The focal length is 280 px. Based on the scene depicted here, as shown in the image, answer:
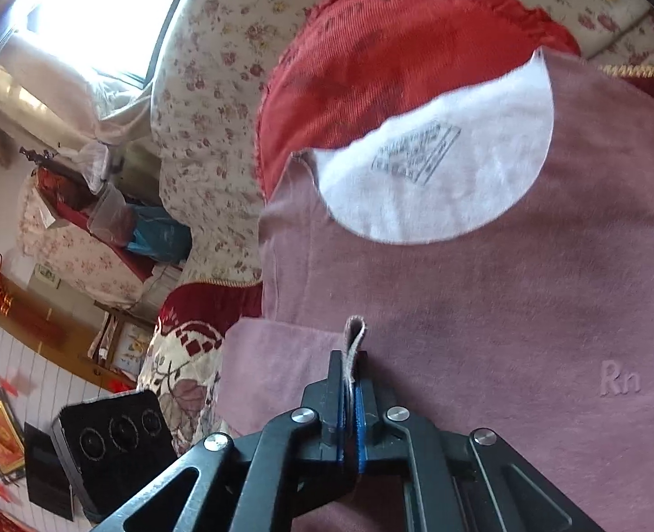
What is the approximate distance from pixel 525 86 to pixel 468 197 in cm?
7.7

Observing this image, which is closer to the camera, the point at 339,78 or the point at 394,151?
the point at 394,151

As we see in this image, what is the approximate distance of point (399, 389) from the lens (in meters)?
0.138

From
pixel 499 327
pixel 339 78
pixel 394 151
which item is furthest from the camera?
pixel 339 78

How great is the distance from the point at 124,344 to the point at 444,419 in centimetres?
166.4

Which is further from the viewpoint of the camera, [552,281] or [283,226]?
[283,226]

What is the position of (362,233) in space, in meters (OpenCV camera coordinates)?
(0.022, -0.020, 0.173)

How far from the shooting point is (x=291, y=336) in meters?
0.220

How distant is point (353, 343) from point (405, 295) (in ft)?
0.149

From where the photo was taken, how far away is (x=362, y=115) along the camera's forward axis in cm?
18.3

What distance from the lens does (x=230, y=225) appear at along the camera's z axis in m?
0.598

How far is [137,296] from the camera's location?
4.493 feet

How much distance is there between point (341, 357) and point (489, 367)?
0.070 metres

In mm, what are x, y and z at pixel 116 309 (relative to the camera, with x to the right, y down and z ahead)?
(-1221, 221, 1258)

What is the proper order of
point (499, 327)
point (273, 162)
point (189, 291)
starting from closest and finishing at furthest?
point (499, 327) → point (273, 162) → point (189, 291)

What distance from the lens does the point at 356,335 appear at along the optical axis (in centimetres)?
12.9

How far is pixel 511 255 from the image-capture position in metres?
0.108

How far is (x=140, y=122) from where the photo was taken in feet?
1.957

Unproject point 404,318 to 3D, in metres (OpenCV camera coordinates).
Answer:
(0.043, 0.029, 0.149)

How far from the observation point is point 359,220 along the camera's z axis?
0.572 feet

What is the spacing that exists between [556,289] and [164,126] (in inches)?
29.71

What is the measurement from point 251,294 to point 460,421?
0.447 m

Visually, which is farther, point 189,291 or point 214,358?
point 189,291
